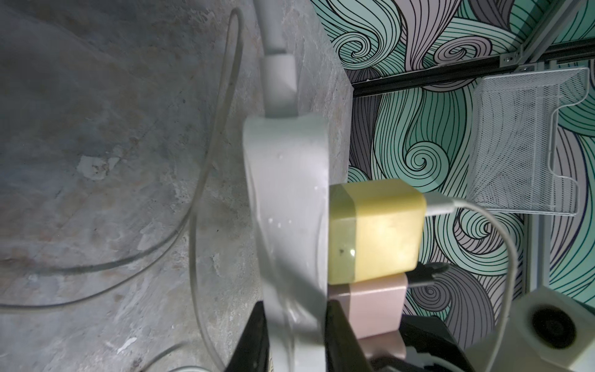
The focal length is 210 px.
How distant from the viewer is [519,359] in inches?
5.48

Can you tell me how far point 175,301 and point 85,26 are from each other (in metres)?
0.185

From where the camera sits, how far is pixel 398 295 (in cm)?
12.6

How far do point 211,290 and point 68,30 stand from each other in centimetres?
20.0

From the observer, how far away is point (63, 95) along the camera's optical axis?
0.115m

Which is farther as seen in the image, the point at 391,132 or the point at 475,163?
the point at 391,132

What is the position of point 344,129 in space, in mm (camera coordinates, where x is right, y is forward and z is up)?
(135, 556, 150)

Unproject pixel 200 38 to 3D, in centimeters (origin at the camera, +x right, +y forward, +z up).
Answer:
(-8.2, 18.5, 12.5)

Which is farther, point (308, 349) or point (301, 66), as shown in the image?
point (301, 66)

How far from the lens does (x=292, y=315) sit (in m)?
0.067

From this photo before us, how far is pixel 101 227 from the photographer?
0.429 feet

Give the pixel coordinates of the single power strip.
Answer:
(290, 193)

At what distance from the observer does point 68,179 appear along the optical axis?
0.118 meters

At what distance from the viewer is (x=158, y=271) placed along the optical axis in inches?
6.29

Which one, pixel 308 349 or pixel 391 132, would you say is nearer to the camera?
pixel 308 349

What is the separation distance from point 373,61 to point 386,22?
0.118m

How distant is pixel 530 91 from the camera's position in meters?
0.450

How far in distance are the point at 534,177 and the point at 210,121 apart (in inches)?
25.35
